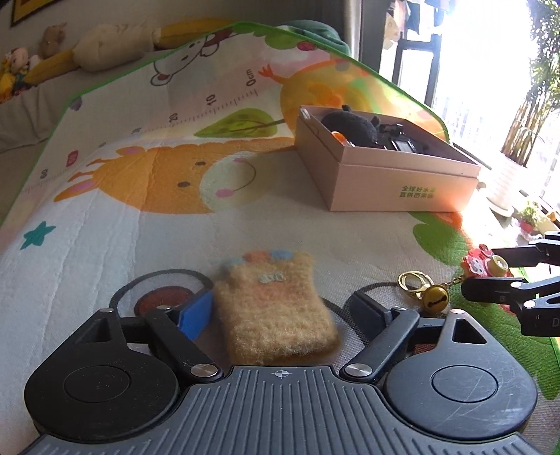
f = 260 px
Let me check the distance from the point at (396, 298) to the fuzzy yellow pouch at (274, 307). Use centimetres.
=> Close to 9.6cm.
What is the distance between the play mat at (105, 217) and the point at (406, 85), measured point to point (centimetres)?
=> That's roughly 346.3cm.
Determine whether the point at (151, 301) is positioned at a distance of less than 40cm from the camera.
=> yep
